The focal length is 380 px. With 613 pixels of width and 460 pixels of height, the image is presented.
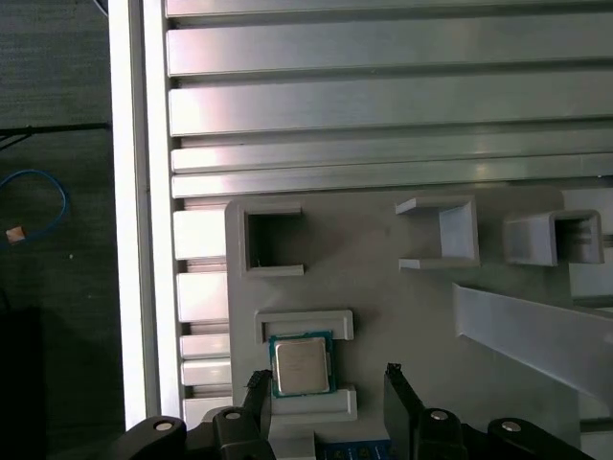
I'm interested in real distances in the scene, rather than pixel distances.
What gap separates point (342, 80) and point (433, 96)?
6.1 centimetres

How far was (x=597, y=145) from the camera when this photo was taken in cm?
25.1

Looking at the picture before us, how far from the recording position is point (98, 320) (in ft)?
3.51

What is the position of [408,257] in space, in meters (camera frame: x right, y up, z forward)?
(0.064, -0.014, 0.239)

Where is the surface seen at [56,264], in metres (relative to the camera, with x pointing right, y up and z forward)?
(-0.722, -0.087, 1.078)

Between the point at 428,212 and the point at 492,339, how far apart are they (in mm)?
79

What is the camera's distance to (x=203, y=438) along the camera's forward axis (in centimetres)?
10.3

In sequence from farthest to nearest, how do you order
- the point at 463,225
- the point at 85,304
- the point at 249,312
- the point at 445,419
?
the point at 85,304 > the point at 249,312 > the point at 463,225 > the point at 445,419

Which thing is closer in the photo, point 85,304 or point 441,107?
point 441,107

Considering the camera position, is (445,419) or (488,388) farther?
(488,388)

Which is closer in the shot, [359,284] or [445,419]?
[445,419]

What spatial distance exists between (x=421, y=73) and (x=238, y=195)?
14.8cm

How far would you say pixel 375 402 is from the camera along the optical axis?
0.23m

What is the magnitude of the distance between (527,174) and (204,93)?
0.720 feet

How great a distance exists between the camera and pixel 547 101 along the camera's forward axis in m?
0.25

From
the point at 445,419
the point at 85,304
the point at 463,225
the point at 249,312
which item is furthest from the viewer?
the point at 85,304

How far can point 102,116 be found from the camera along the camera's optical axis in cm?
109.7

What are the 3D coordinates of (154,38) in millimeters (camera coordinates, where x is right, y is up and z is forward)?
(-100, 129, 247)

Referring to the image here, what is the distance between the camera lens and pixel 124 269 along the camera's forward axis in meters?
0.24

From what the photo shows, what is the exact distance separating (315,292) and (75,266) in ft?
3.54

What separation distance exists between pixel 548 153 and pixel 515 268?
81 millimetres

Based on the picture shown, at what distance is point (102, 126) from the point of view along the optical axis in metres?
1.10

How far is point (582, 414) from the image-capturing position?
0.24 m
